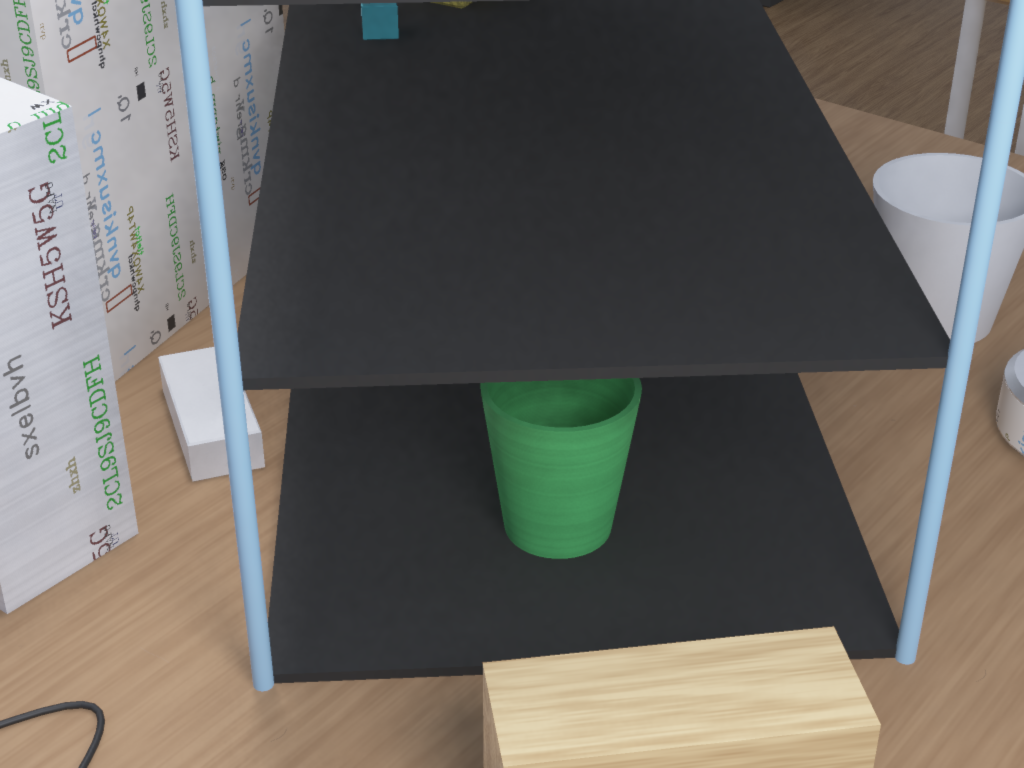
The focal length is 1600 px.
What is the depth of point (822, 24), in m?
3.34
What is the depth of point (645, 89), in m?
0.81
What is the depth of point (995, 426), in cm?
82.0
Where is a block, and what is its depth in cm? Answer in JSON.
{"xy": [379, 21], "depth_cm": 85.9}
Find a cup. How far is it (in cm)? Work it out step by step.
Position in the image: (560, 465)
Edge pixels: (495, 471), (624, 467)
Apparent span = sqrt((624 - 495)^2 + (471 - 467)^2) = 129 px
True span ≈ 5.7 cm
Distance = focal length * true span / apparent span = 1600 * 5.7 / 129 = 70.7 cm
